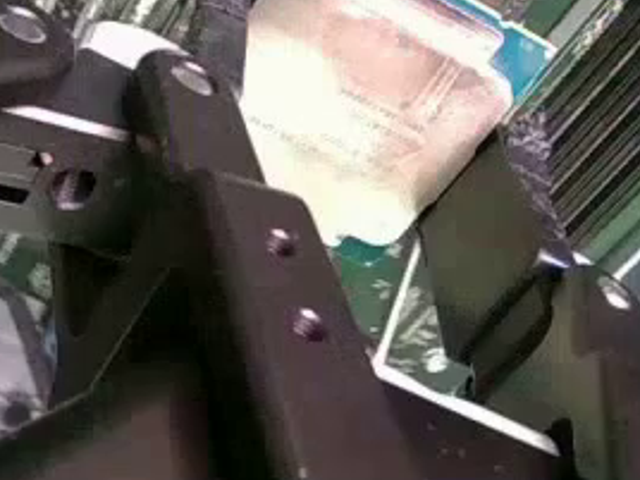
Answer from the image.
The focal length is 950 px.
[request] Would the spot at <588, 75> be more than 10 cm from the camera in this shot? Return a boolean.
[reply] true
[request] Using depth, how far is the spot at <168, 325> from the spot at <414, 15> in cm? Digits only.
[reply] 6.7
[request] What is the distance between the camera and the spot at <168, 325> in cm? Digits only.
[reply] 9.0
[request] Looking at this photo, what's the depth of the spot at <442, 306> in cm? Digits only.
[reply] 14.4
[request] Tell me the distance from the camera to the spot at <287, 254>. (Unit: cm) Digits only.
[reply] 8.7
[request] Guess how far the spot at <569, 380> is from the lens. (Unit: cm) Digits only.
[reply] 10.5
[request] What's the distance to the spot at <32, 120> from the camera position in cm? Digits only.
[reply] 9.7
